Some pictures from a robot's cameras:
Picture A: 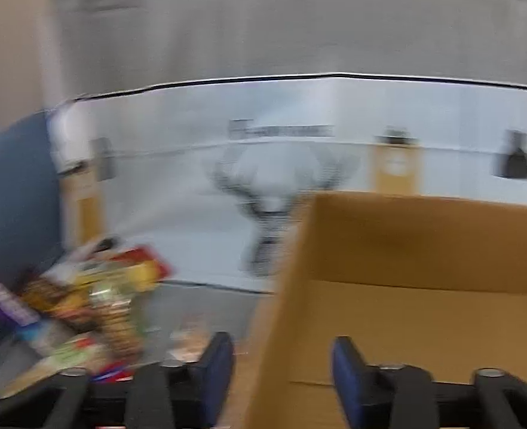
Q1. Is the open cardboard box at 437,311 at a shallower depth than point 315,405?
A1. No

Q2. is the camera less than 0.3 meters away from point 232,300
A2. No

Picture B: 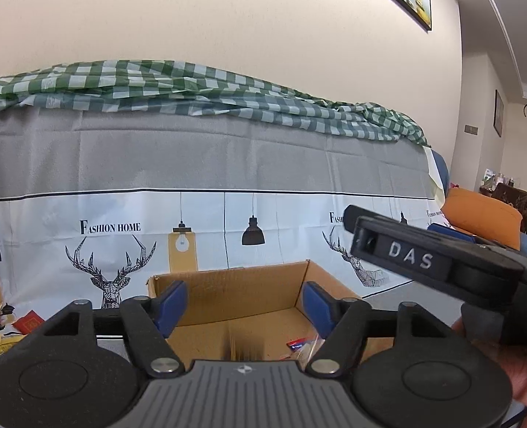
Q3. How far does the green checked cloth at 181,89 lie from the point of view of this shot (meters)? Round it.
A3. 0.52

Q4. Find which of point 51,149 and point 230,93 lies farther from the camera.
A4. point 230,93

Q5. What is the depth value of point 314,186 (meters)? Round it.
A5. 0.74

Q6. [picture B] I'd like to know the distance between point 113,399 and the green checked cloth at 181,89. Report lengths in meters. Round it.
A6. 0.58

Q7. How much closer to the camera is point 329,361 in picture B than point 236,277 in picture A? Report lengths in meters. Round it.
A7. 0.48

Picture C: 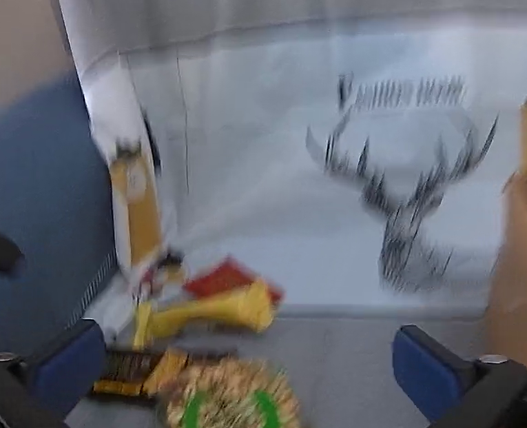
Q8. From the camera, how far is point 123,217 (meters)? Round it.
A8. 0.44

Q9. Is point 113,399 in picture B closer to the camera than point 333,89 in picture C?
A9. Yes

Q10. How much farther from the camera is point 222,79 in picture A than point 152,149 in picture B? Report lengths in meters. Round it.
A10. 0.08

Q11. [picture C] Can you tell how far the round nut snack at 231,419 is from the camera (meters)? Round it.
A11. 0.29

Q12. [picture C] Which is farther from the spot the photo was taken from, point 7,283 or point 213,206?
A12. point 213,206

